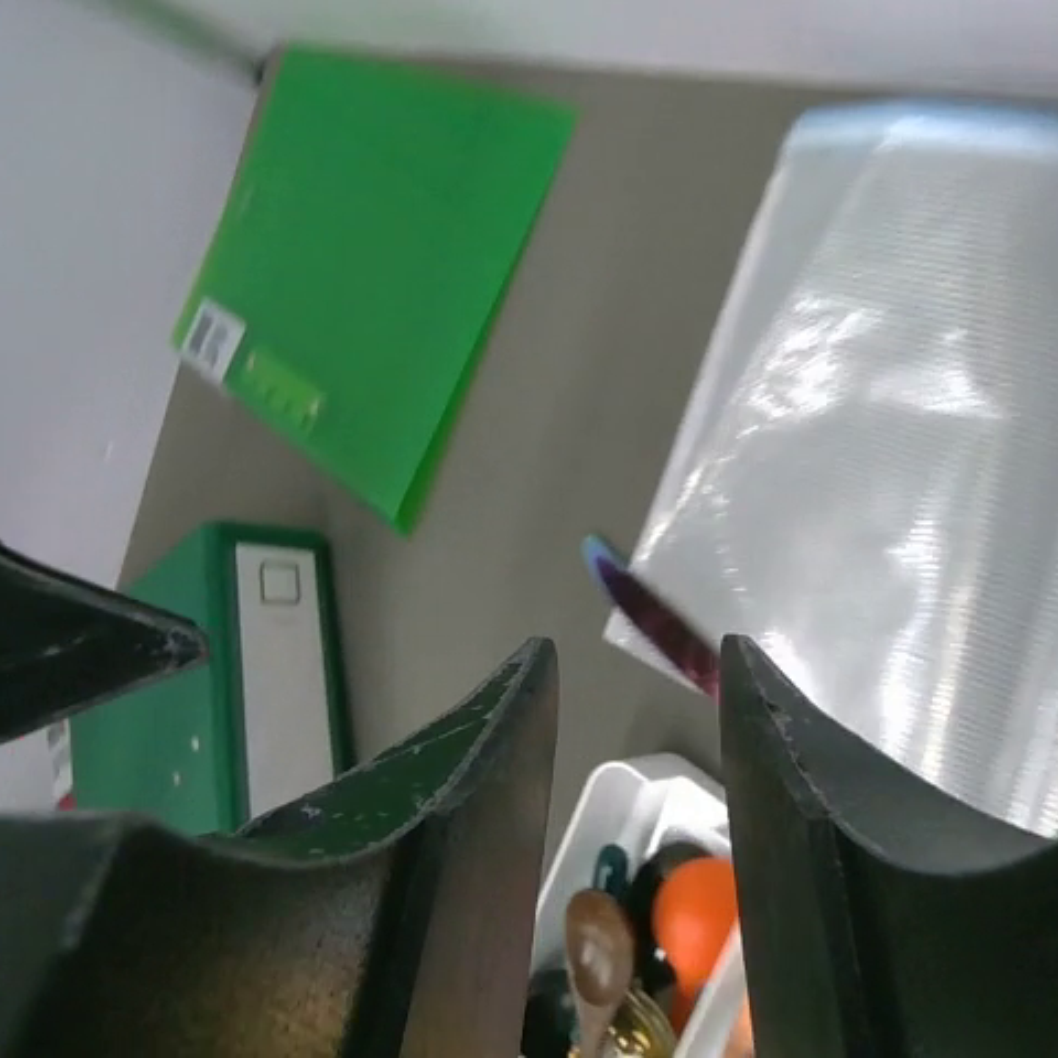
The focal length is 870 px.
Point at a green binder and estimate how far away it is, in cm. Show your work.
Position in the image: (391, 181)
Opposite edges: (287, 434), (433, 75)
Size in pixels = √((433 − 287)² + (434 − 75)²) = 388 px
True size ≈ 23.2 cm
Distance = focal length × true size ÷ size in pixels = 870 × 23.2 ÷ 388 = 52.0 cm
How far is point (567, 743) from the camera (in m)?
0.401
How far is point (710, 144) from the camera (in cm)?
38.4
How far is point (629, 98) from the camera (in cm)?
41.4
